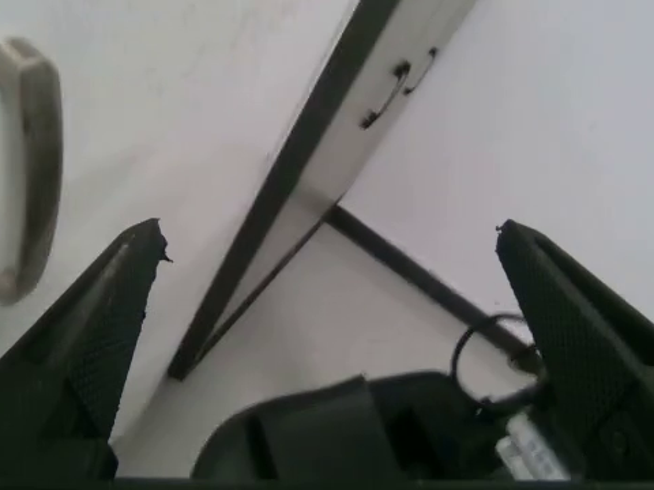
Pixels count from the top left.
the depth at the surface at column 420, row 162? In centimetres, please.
102.5 cm.

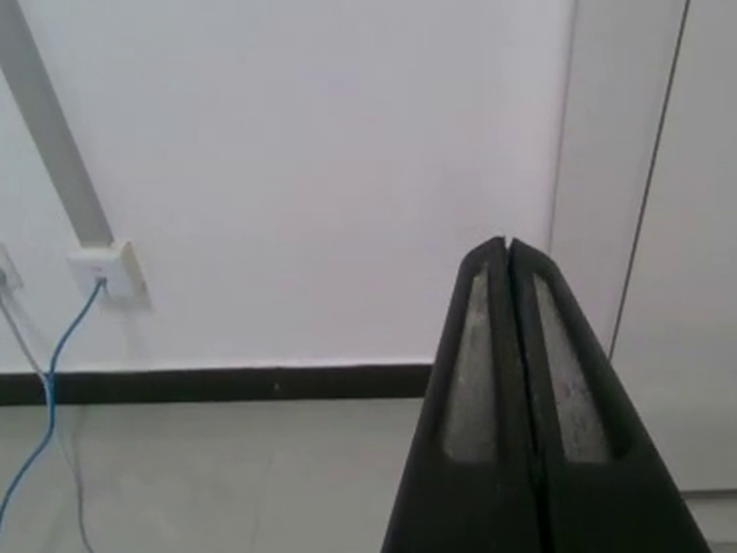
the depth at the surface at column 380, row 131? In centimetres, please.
64.7 cm.

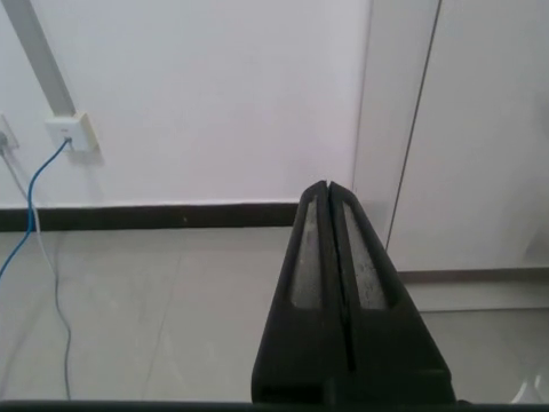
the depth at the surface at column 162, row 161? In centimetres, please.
68.6 cm.

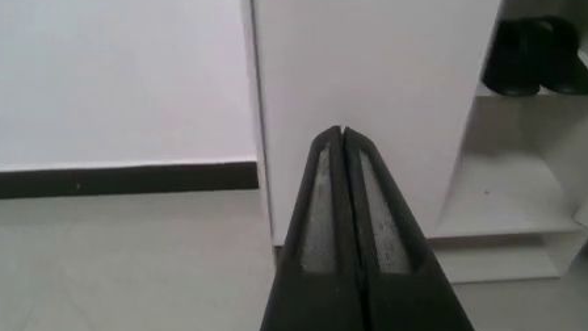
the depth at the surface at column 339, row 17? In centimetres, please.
35.7 cm.

